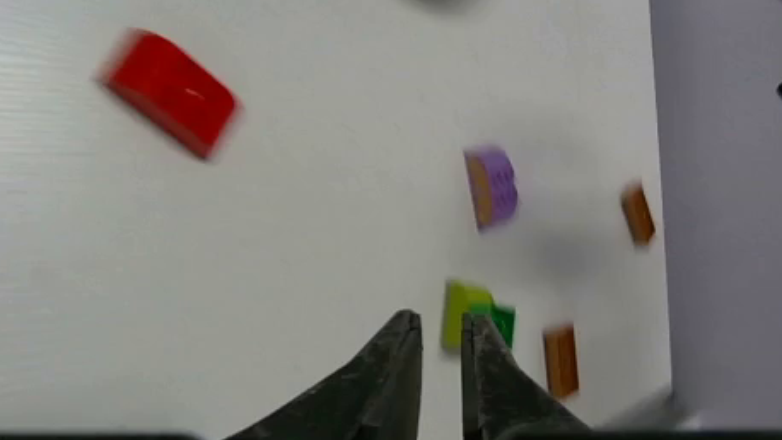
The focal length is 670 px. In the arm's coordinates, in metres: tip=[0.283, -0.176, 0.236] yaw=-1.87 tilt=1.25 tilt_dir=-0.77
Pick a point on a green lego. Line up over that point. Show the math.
Green lego: pixel (461, 295)
Going straight down, the gripper lands at: (33, 328)
Error right in the image: about 0.269 m
Error up in the image: about 0.026 m
Image right, in the arm's axes = (cos(yaw), sin(yaw)) = (cos(-1.87), sin(-1.87)) = (-0.295, -0.956)
Image up, in the arm's axes = (-sin(yaw), cos(yaw)) = (0.956, -0.295)
Move = error right * image right + error up * image up = 0.269 * (-0.295, -0.956) + 0.026 * (0.956, -0.295) = (-0.054, -0.265) m
Goal = tip + move = (0.283, -0.176) + (-0.054, -0.265) = (0.229, -0.441) m
Distance to move = sqrt((-0.054)^2 + (-0.265)^2) = 0.270 m
Lined up already (within 0.02 m)? 0.270 >= 0.02, so no
